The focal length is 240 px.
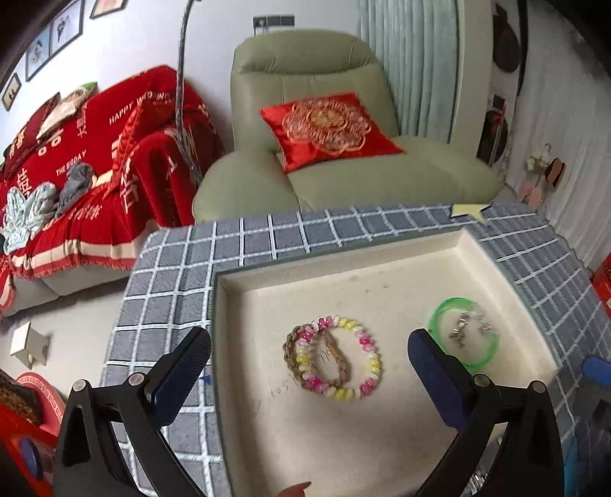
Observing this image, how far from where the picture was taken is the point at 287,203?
50.7cm

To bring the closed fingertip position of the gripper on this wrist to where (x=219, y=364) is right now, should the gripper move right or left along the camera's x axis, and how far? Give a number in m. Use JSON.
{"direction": "left", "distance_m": 0.066}

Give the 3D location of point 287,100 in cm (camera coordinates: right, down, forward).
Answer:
(-8.6, -68.0, 82.9)

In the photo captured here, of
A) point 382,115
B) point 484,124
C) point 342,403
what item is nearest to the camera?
point 342,403

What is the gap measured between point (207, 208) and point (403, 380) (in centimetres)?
48.6

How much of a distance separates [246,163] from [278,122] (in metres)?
0.273

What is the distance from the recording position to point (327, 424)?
14.2 cm

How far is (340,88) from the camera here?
0.851 meters

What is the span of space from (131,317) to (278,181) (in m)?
0.474

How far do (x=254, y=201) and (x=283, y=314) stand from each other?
34.7 centimetres

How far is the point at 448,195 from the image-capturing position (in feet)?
1.867

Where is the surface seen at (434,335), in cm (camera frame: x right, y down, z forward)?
(11.5, 6.7, 18.4)

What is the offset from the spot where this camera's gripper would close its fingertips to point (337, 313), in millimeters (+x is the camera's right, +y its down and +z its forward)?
(27, 13, 79)

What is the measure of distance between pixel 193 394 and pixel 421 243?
27.7 centimetres

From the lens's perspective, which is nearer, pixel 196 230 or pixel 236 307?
pixel 236 307

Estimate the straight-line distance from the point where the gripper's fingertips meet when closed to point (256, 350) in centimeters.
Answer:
8.2

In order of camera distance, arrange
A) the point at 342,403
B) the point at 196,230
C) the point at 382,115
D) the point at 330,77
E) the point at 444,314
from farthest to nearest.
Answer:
the point at 382,115 → the point at 330,77 → the point at 196,230 → the point at 444,314 → the point at 342,403

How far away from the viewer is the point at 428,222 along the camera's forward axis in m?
0.313

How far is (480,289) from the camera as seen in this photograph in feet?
0.722

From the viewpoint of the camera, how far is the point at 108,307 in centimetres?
84.7

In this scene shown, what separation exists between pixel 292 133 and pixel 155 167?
17.88 inches

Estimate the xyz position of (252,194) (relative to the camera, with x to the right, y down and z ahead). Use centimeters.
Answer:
(-12.7, -15.2, 50.8)

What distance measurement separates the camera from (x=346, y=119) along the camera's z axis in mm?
722

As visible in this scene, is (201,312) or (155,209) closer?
(201,312)

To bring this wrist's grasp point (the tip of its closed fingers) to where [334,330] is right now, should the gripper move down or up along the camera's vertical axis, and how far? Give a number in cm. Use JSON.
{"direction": "down", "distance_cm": 2.5}

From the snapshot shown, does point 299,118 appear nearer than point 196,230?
No

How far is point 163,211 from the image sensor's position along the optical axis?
627mm
